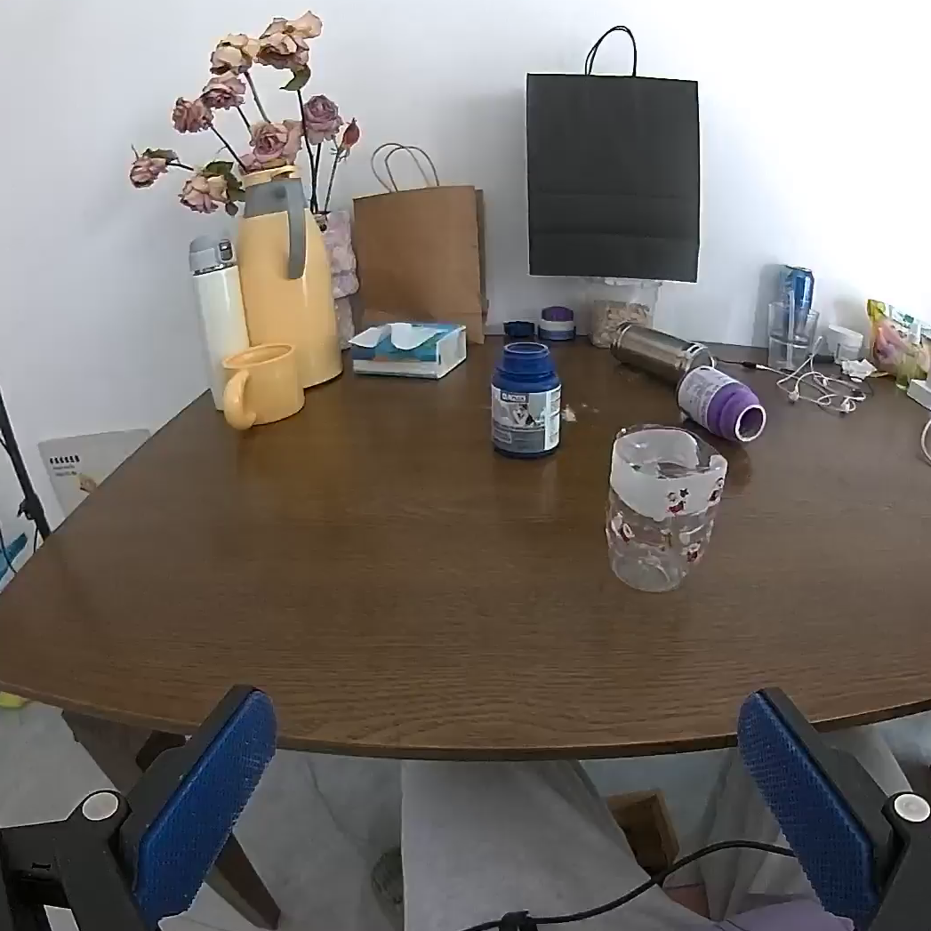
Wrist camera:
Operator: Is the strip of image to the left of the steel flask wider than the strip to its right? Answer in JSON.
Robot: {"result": "yes"}
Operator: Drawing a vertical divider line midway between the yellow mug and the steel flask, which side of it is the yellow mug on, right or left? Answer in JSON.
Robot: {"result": "left"}
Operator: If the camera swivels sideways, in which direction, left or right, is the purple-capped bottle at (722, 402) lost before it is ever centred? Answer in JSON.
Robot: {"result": "left"}
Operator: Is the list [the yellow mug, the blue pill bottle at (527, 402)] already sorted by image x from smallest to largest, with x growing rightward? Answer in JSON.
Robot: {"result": "yes"}
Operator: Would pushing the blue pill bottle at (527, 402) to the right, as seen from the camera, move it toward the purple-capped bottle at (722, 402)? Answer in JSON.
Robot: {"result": "yes"}
